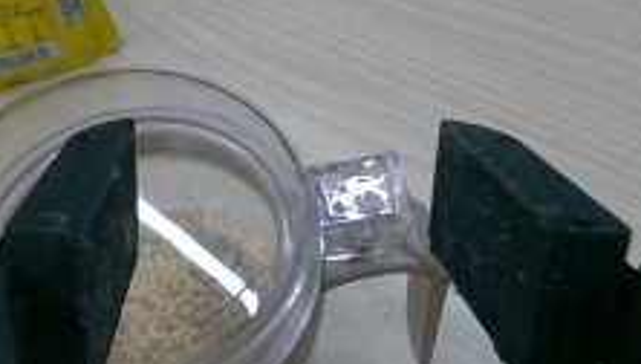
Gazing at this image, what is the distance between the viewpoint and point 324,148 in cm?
26.4

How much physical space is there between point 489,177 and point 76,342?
5.7 cm

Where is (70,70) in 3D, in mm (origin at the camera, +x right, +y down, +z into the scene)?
(-122, -54, 289)

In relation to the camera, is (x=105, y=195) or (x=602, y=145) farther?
(x=602, y=145)

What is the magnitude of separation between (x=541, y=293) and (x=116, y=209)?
0.053 metres

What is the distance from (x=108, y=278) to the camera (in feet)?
0.257

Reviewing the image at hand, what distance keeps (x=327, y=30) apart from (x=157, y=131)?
7.00 inches

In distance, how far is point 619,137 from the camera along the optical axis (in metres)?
0.272

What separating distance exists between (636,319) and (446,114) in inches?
8.22

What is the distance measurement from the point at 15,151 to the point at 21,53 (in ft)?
0.497

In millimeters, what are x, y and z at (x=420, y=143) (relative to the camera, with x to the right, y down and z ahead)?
(40, -17, 267)

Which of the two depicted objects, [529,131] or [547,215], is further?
[529,131]

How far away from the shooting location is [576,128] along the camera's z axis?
10.80 inches

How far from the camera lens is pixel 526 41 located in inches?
12.06

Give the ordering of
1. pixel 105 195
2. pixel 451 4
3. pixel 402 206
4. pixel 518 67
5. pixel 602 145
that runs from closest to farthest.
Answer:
pixel 105 195, pixel 402 206, pixel 602 145, pixel 518 67, pixel 451 4

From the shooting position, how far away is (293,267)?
0.127 metres

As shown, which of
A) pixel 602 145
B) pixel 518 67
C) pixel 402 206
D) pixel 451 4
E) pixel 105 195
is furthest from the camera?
pixel 451 4

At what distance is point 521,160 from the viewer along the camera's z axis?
0.300ft

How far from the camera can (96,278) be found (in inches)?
2.86

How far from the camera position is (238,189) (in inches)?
5.84

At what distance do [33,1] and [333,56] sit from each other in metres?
0.138

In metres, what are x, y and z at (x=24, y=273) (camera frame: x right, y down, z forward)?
(-0.033, 0.010, 0.067)

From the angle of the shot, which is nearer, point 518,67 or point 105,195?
point 105,195
